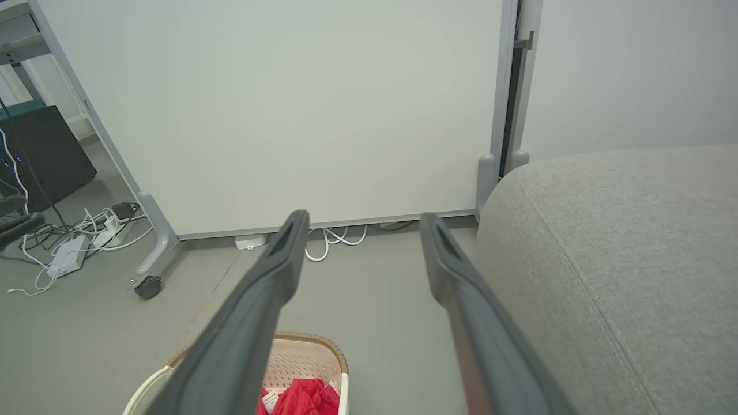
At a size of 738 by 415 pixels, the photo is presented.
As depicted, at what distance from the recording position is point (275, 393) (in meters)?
0.468

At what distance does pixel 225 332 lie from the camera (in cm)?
6.2

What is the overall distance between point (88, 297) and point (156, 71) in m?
0.719

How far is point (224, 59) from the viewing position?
603 mm

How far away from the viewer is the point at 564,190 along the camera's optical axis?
1.122 feet

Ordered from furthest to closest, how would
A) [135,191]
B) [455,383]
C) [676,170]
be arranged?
1. [135,191]
2. [455,383]
3. [676,170]

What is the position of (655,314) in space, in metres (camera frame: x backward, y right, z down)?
(-0.195, 0.213, 0.080)

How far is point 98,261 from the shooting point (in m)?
0.967

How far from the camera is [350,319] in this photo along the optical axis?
64.2 centimetres

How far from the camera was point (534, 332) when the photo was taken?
27.8 centimetres

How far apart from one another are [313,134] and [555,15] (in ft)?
1.836

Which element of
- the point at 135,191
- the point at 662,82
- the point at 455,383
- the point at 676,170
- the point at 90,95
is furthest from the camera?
the point at 135,191

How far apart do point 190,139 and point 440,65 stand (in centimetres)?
62.7

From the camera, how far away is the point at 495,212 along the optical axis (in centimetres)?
42.7

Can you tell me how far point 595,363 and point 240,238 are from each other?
0.909 meters

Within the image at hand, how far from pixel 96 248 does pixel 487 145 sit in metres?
1.383

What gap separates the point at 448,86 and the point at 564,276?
0.482m

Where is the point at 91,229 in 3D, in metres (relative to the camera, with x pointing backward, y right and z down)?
(-1.105, -1.119, 0.098)

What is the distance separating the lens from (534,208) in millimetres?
349

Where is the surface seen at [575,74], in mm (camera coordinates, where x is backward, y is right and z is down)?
(-585, 448, -281)

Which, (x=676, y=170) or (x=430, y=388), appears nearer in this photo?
(x=676, y=170)

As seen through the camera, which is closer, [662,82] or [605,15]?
[605,15]

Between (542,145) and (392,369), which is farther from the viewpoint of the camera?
(542,145)
